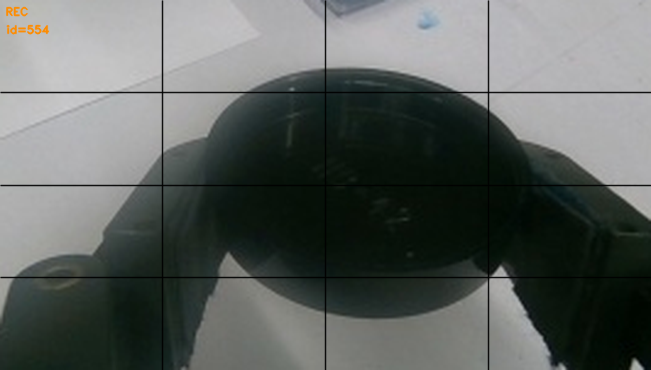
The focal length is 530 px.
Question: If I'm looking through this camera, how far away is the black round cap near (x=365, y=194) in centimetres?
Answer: 8.7 centimetres or so.

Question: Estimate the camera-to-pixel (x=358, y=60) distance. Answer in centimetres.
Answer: About 21.4 centimetres.

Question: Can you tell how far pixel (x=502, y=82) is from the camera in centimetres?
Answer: The camera is 22.3 centimetres from pixel (x=502, y=82).

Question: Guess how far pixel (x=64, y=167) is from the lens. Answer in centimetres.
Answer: Pixel (x=64, y=167) sits about 16.5 centimetres away.

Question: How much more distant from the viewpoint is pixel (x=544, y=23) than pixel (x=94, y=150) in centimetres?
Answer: Approximately 7.9 centimetres.

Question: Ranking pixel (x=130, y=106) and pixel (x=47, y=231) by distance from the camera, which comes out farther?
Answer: That's pixel (x=130, y=106).

